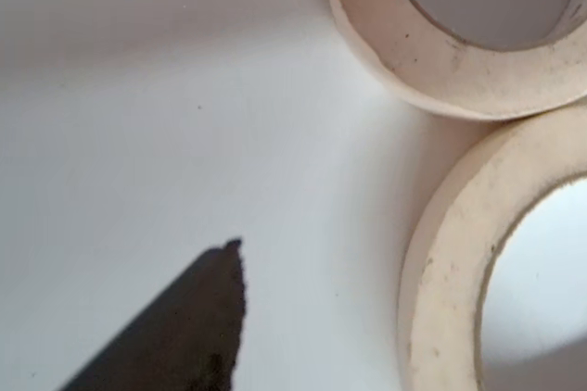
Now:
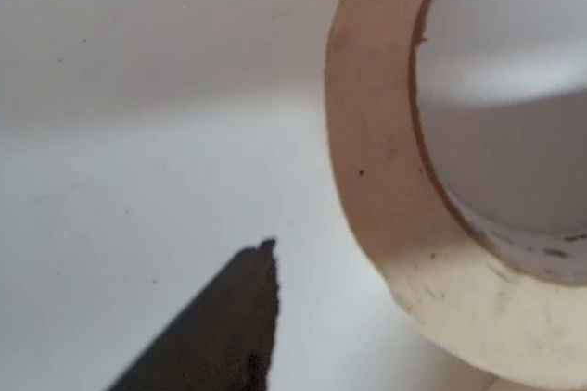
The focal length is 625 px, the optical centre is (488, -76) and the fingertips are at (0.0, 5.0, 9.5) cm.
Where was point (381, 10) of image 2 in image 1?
out of view
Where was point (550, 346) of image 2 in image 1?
[491, 89]
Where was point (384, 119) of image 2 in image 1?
out of view
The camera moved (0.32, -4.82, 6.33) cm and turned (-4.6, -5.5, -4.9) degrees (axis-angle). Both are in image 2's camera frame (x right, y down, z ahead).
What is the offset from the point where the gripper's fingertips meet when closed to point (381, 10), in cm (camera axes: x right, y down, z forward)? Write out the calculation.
In image 1: out of view, so can't triangulate
Depth by eye ≈ 13.5 cm
Right of the camera ≈ -2.3 cm
Down from the camera ≈ 1.7 cm
Offset = (right, down, depth) - fingertips = (-2.3, 1.7, 13.5) - (0.0, 5.0, 9.5) = (-2.3, -3.3, 4.0) cm
Is that point where the fingertips would close? no
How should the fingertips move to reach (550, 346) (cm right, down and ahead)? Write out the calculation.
In image 1: (491, 89)
Lens distortion: small
Corrected for the turn = (491, 89) rotated by (4.6, 5.5, 4.9) degrees = (539, 39)
Parallax in y = 39 - 346 = -307 px
Pixels from centre = 39 - (-76) = 115 px
Depth = (focal length · move down - pixels from centre · move ahead) / parallax = (625 · (-4.82) - 115 · 6.33) / (-307) = (-3012.5 - 727.95) / (-307) = -3740.45 / (-307) = 12.2 cm
Right of the camera ≈ 1.2 cm
Down from the camera ≈ 7.8 cm
Offset = (right, down, depth) - fingertips = (1.2, 7.8, 12.2) - (0.0, 5.0, 9.5) = (1.2, 2.8, 2.7) cm
Is that point where the fingertips would close? no
